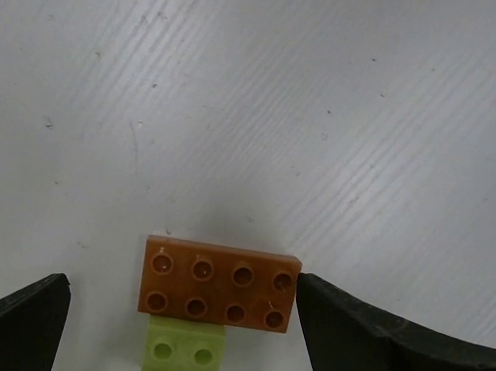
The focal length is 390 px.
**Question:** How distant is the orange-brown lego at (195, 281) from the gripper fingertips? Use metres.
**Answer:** 0.007 metres.

